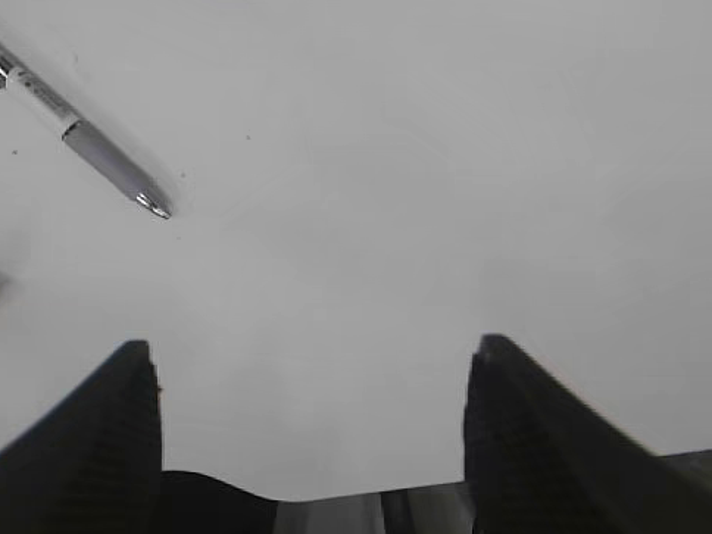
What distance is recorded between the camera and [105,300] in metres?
0.325

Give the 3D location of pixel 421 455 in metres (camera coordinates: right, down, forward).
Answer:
(0.030, 0.086, 0.342)

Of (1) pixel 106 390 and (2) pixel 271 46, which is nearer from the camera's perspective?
(1) pixel 106 390

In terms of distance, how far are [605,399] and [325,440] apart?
12.6 centimetres

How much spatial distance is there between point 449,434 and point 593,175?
132mm

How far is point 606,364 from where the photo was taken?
330 mm

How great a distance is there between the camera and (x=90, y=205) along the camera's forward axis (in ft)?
1.032

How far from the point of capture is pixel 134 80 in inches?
11.86

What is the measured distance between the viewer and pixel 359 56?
11.75 inches

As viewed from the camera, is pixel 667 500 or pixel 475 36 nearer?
pixel 667 500

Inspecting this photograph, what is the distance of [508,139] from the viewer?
306 mm

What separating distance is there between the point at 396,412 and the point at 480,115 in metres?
0.138

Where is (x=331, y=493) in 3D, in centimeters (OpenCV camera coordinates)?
(-1.2, 10.5, 34.7)

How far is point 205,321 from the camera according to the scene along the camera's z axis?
1.073ft

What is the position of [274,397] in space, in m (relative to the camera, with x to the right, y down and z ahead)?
(-0.038, 0.060, 0.336)

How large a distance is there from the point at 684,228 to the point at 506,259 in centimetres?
7.4

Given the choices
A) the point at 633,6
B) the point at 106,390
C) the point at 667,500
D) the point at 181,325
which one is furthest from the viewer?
the point at 181,325

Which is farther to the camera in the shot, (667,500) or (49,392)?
(49,392)

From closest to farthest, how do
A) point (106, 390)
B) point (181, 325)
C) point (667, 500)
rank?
point (667, 500) → point (106, 390) → point (181, 325)

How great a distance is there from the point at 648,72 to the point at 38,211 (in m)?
0.267

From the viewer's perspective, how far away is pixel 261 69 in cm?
30.0

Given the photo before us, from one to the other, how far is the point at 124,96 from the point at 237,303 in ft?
0.340

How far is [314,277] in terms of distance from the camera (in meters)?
0.322
